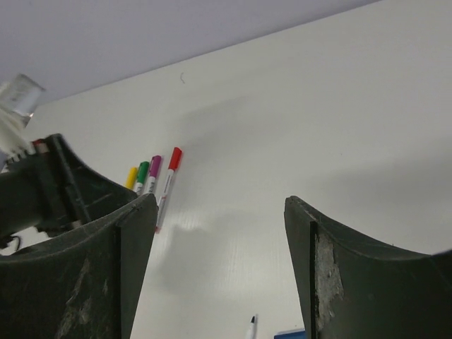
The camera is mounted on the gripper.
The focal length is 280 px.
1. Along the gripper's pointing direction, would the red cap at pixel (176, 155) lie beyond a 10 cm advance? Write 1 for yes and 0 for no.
1
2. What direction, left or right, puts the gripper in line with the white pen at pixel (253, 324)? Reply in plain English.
Aligning the TCP with the white pen at pixel (253, 324) requires a shift to the right.
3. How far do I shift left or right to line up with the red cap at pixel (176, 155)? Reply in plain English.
Measured sideways from the fingers, the position of the red cap at pixel (176, 155) is 8.7 cm left.
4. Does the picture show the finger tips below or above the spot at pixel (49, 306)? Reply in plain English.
The finger tips appear above the spot at pixel (49, 306) in the picture.
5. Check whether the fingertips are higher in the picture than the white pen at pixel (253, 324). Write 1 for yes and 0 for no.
1.
